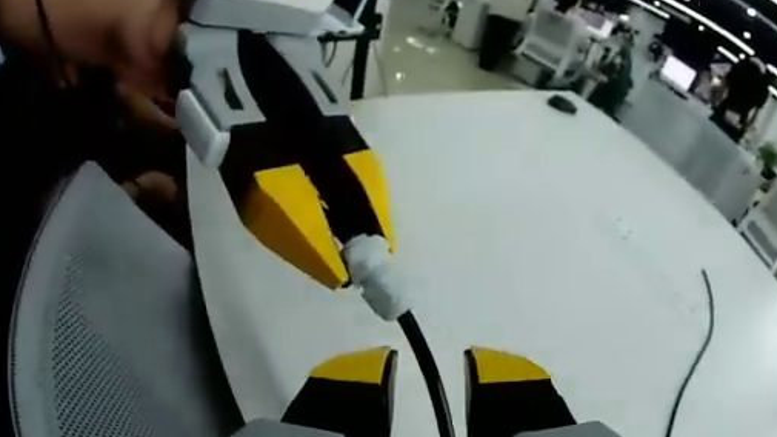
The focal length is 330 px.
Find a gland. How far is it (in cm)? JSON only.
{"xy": [376, 279], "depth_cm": 11.0}
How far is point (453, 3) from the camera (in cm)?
378.9
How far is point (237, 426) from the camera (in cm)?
19.3
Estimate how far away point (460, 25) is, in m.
3.725
